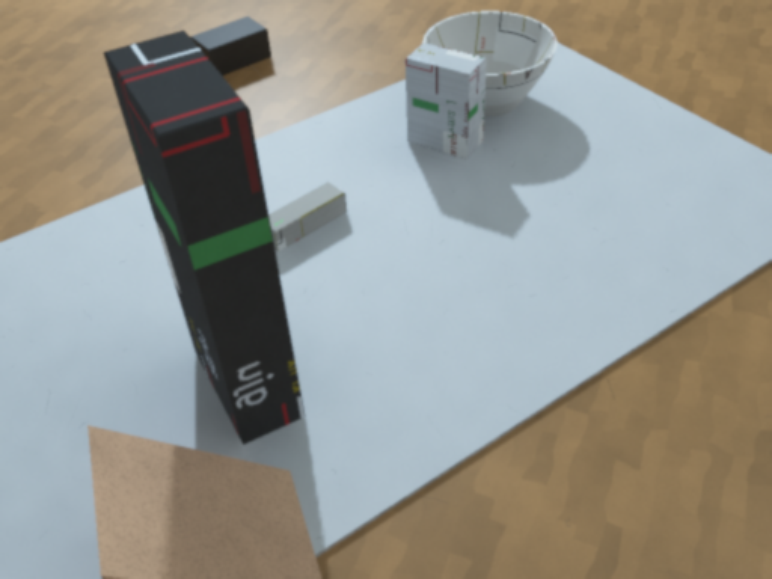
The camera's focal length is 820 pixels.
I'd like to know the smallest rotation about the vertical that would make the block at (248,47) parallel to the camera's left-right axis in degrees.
37°
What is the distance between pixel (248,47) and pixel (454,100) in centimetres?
21.7 cm
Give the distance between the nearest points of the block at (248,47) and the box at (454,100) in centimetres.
17.0 cm
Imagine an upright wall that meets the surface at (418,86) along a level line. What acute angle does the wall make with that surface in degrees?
0°
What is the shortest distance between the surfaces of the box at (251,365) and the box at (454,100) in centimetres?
20.0 cm
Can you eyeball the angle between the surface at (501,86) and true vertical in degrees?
22°
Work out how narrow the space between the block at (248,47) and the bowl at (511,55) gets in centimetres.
14.6 cm
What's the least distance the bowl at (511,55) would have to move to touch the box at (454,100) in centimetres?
0.4 cm
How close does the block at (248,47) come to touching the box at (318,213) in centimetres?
19.8 cm
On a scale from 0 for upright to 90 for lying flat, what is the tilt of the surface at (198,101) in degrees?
90°
